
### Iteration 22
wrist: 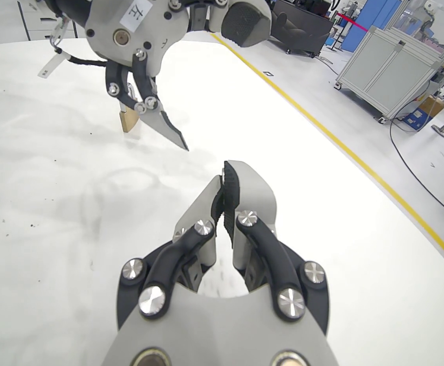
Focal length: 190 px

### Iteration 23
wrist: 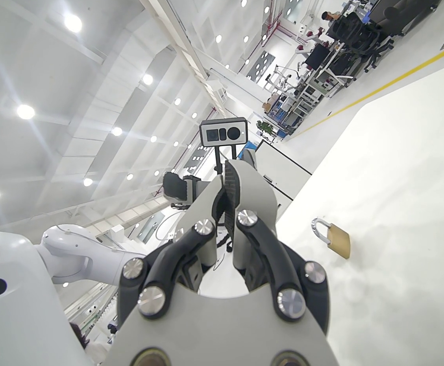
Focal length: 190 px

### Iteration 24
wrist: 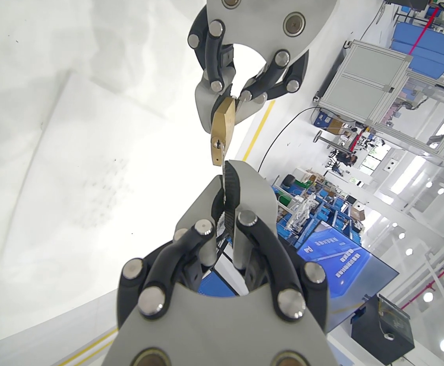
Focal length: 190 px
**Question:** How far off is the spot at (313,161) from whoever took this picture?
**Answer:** 579.0cm

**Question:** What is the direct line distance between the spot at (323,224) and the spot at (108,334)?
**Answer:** 288.9cm

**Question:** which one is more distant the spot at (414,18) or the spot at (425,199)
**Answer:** the spot at (425,199)

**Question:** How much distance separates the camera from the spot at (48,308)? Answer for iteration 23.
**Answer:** 28.1cm

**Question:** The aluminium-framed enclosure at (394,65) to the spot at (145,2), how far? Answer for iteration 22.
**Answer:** 331.3cm

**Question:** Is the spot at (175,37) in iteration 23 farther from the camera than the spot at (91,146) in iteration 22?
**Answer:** yes

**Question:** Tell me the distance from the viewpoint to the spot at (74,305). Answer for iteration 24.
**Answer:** 42.4cm

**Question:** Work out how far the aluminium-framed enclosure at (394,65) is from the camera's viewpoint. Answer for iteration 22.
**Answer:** 217.3cm

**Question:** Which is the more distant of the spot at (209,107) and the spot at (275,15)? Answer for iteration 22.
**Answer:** the spot at (275,15)

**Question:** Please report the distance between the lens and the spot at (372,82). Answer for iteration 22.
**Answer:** 244.0cm

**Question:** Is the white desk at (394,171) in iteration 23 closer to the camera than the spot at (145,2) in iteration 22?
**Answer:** no

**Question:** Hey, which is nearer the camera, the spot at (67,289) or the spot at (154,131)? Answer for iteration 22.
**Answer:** the spot at (67,289)

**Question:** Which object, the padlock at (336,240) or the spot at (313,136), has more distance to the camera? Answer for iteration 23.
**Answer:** the spot at (313,136)

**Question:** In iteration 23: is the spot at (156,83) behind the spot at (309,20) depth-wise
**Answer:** no

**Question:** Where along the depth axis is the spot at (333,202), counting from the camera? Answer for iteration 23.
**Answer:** 40.0cm

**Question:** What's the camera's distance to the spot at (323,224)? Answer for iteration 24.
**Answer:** 203.0cm

